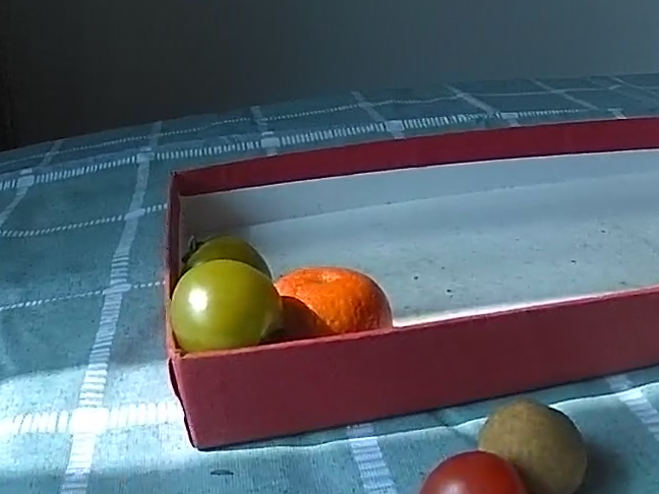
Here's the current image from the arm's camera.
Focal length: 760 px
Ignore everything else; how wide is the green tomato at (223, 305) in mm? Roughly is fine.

33

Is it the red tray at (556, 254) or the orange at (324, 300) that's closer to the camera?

orange

